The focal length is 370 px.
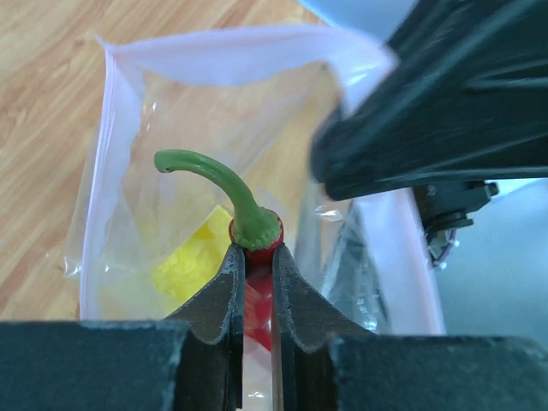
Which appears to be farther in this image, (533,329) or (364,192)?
(533,329)

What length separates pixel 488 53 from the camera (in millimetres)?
71

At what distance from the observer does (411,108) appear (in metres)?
0.074

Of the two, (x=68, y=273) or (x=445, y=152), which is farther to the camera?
(x=68, y=273)

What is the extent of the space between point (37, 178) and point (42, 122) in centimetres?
6.0

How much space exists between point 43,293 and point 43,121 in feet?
0.565

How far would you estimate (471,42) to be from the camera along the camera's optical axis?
0.229 ft

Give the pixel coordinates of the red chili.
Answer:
(258, 295)

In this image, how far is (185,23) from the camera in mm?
465

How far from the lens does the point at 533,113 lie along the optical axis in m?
0.087

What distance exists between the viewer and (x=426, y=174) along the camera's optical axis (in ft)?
0.287

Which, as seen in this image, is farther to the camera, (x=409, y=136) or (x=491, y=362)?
(x=409, y=136)

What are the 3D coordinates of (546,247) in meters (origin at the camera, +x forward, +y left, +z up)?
(0.591, -0.432, -0.067)

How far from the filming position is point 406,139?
0.079 meters

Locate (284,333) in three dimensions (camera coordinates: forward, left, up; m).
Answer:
(0.067, -0.002, -0.023)

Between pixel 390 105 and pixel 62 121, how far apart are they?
0.390 metres

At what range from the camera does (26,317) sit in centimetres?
31.3
